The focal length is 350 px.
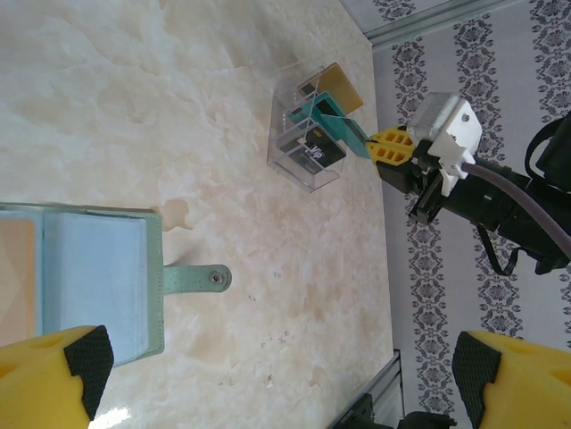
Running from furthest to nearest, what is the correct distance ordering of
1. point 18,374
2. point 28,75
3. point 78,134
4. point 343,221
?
point 343,221 → point 78,134 → point 28,75 → point 18,374

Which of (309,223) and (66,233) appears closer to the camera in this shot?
(66,233)

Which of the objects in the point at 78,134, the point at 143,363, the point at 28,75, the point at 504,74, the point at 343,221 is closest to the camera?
the point at 28,75

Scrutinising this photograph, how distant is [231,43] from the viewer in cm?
37.1

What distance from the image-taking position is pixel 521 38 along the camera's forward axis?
2.237 ft

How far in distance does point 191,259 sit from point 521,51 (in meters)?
0.761

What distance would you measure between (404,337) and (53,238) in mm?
751

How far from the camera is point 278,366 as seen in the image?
15.44 inches

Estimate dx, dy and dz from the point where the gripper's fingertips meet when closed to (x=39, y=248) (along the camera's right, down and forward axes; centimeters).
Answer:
(-13.6, -1.7, 10.2)

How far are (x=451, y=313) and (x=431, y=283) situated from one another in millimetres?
71

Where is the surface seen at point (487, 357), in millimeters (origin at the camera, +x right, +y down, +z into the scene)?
(48, 32, 80)

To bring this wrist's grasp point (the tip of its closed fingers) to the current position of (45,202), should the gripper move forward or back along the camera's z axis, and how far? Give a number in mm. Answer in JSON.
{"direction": "forward", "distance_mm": 113}

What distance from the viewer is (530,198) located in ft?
0.878

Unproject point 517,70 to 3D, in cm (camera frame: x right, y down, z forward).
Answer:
(46.9, -28.9, 68.3)

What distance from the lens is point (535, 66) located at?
66.7cm

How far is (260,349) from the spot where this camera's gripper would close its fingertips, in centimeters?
29.4

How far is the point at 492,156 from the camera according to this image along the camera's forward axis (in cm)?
70.2

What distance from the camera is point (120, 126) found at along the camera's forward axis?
9.97 inches

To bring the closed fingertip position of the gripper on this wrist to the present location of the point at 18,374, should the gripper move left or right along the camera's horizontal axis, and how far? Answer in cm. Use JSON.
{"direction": "left", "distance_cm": 5.0}

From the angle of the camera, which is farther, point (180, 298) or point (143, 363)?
point (180, 298)

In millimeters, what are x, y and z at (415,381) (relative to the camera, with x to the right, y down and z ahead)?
(297, 357, 761)

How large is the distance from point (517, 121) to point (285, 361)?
0.640 metres

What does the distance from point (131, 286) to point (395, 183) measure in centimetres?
27.1

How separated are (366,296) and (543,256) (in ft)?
1.202

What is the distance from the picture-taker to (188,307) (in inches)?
11.49

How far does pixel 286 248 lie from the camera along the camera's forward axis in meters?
0.427

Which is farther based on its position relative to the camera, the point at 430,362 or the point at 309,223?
the point at 430,362
